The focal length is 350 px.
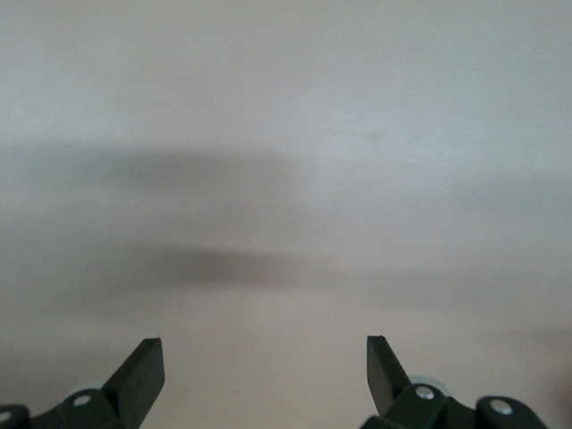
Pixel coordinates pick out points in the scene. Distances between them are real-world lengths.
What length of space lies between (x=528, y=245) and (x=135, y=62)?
35.5 cm

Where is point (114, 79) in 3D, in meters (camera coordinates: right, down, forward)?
(-0.132, -0.104, 0.261)

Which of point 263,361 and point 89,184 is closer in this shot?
point 89,184

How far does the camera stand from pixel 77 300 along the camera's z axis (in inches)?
11.54

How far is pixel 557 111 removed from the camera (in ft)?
0.903

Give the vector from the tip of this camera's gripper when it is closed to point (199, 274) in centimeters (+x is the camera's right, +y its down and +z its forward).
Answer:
(-6.4, -1.0, 12.8)

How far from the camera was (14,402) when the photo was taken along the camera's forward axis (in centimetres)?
30.7

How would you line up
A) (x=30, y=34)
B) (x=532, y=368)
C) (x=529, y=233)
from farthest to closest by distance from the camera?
1. (x=532, y=368)
2. (x=529, y=233)
3. (x=30, y=34)

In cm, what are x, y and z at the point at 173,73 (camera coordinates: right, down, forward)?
(-8.7, -10.8, 26.2)

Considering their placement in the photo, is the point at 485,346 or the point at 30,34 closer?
the point at 30,34

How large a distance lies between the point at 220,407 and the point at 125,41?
1.046 ft

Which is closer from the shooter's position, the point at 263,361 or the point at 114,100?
the point at 114,100

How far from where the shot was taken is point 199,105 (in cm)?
26.7

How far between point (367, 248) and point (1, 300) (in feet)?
1.030

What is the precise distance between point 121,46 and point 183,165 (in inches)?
3.90

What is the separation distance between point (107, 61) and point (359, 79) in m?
0.192

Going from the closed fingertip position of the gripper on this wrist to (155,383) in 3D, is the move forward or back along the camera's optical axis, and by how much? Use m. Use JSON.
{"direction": "back", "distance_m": 0.024}

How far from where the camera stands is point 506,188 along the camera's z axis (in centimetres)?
28.5

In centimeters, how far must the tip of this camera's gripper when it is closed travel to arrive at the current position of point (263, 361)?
16.1

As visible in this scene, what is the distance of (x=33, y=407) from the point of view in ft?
1.011

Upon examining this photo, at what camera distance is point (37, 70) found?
0.259m

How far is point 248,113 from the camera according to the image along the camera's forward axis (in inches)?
10.59

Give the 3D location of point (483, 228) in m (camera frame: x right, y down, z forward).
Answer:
(0.165, 0.011, 0.291)

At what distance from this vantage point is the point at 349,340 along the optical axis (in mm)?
307

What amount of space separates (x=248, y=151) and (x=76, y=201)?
14.6 cm

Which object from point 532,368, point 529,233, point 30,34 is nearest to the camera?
point 30,34

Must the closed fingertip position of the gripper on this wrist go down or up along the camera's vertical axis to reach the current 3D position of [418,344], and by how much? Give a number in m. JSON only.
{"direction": "down", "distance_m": 0.056}
